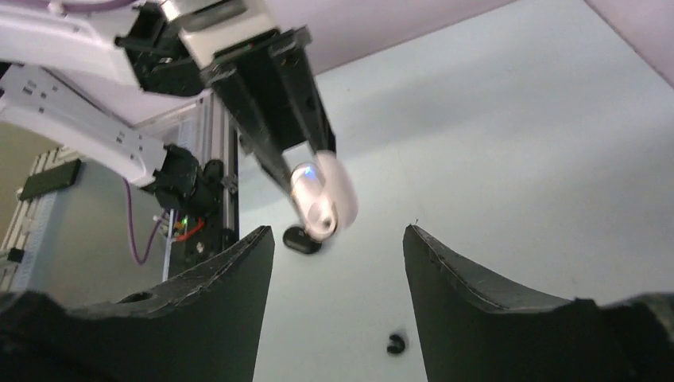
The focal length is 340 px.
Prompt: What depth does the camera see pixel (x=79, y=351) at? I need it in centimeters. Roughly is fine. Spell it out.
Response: four centimetres

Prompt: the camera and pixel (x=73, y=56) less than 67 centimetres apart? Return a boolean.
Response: true

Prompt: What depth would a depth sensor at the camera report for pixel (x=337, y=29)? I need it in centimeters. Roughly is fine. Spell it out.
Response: seventy-one centimetres

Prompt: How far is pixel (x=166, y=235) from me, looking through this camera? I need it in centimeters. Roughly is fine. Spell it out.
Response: sixty-four centimetres

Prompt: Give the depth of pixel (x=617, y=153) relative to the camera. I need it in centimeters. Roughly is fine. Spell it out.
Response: forty-seven centimetres

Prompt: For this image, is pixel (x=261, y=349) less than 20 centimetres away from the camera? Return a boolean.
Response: false

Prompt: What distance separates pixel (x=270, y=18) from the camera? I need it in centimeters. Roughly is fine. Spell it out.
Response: twenty-two centimetres

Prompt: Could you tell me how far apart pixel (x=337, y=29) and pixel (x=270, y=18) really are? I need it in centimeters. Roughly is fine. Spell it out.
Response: fifty-five centimetres

